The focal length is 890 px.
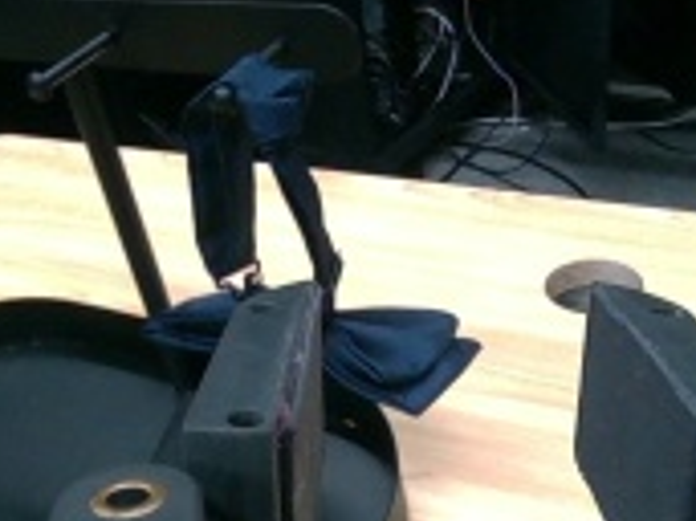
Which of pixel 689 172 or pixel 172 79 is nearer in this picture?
pixel 172 79

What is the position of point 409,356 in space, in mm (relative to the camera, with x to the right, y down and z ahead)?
(20, 32, 288)

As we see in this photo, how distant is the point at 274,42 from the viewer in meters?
0.28

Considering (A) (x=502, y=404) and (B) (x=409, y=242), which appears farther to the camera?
(B) (x=409, y=242)

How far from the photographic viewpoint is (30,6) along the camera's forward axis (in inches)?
12.61

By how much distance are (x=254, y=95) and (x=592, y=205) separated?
31.6cm

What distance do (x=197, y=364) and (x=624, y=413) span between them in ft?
1.12

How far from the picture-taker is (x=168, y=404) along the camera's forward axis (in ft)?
1.38

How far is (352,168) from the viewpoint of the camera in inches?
69.90

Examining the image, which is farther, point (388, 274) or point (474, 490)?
point (388, 274)

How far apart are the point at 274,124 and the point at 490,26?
1.82 metres

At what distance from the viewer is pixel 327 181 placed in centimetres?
59.8

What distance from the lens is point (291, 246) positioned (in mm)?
534

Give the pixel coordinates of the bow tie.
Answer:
(388, 343)

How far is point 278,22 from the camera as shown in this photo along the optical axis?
0.28 m

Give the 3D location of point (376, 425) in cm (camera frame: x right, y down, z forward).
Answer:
(1.2, 6.8, 36.0)

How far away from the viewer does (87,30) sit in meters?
0.32

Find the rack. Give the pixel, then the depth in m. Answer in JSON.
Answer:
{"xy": [71, 30], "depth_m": 0.318}

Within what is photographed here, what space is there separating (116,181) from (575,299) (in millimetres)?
243
